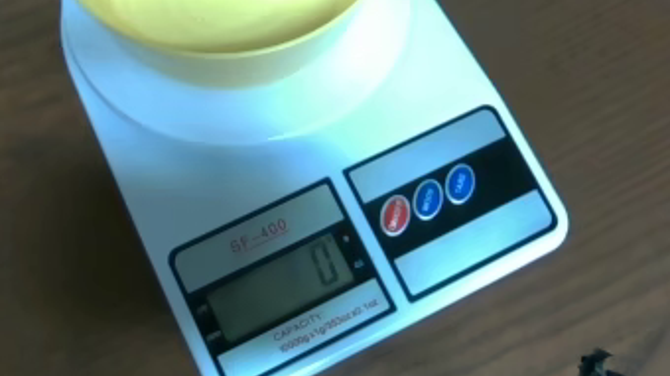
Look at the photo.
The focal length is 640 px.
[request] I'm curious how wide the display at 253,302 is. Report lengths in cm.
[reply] 2.1 cm
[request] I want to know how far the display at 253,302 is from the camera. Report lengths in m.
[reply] 0.232 m
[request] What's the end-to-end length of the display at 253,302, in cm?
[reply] 5.2 cm
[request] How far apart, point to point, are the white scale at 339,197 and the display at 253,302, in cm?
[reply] 5.1 cm
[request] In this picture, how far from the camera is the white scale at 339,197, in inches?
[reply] 9.6 in
